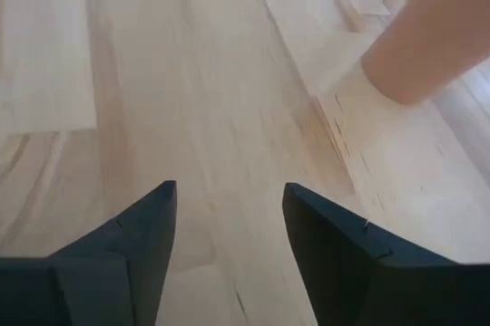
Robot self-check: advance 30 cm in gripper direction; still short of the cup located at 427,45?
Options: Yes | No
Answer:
No
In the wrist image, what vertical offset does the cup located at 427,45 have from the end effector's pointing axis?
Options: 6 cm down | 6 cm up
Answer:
6 cm up
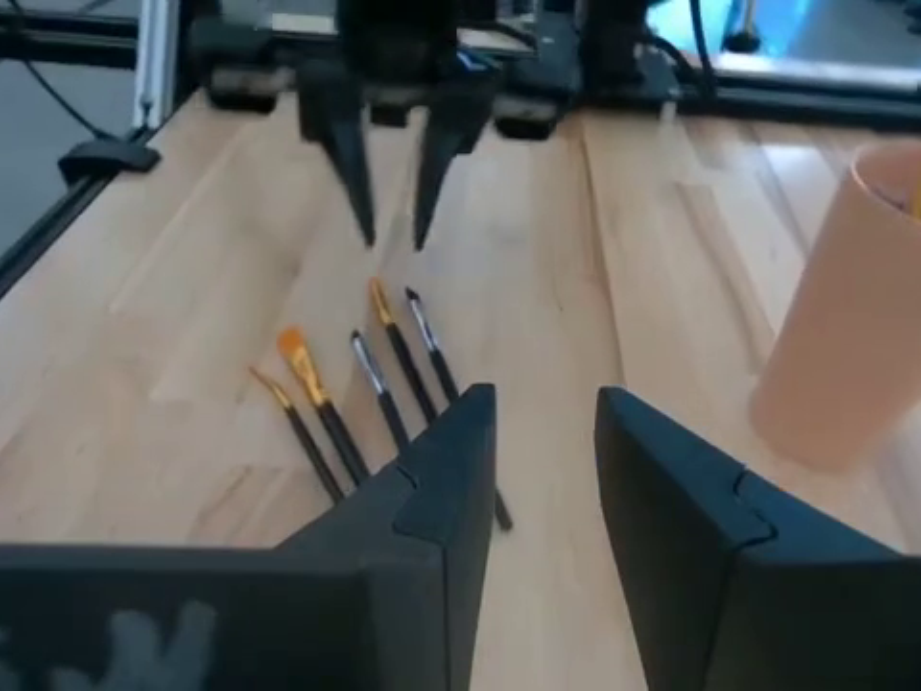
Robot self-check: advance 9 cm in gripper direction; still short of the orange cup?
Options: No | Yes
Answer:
Yes
